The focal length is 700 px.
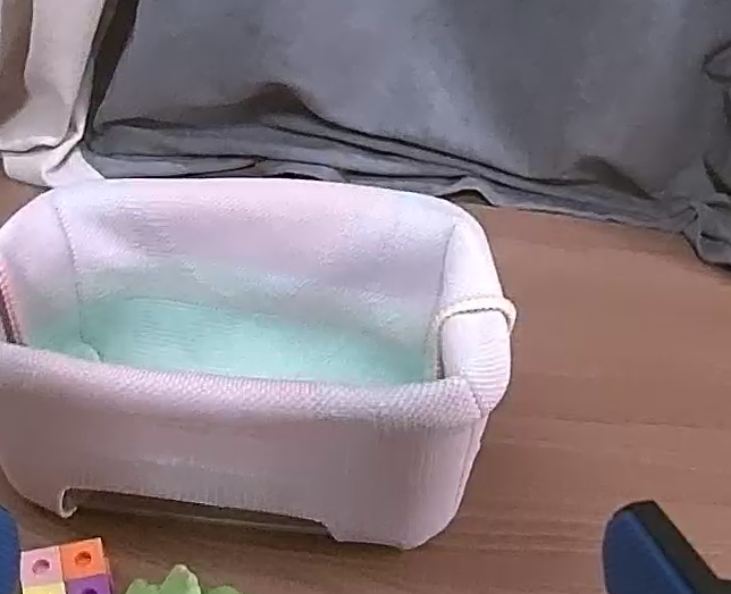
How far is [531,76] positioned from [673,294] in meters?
0.203

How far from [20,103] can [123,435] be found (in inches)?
18.34

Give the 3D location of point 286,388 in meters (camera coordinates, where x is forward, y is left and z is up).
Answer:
(0.236, 0.027, -0.031)

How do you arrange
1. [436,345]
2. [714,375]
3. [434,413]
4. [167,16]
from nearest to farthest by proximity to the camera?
[434,413] < [436,345] < [714,375] < [167,16]

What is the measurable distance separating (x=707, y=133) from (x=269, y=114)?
0.383 m

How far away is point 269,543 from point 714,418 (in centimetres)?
27.9

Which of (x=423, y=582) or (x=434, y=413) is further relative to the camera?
(x=423, y=582)

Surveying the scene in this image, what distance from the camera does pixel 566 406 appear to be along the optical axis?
0.398 m

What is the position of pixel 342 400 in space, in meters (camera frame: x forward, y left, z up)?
(0.234, 0.008, -0.035)

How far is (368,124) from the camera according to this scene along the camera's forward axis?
1.888 ft

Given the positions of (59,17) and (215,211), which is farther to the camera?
(59,17)

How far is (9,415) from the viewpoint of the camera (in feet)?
0.831

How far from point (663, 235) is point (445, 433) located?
1.353 feet

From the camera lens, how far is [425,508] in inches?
11.21

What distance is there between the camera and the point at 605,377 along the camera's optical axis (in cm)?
42.1

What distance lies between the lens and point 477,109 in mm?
567

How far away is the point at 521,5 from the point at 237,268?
0.316 m

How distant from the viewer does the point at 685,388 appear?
1.359 feet

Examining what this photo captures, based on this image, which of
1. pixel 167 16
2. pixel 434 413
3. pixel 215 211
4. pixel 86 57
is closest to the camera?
pixel 434 413

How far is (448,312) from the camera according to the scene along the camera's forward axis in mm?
281

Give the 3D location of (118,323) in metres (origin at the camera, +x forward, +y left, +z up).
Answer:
(0.364, 0.134, -0.014)

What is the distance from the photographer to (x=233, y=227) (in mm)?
345

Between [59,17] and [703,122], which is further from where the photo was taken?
[703,122]
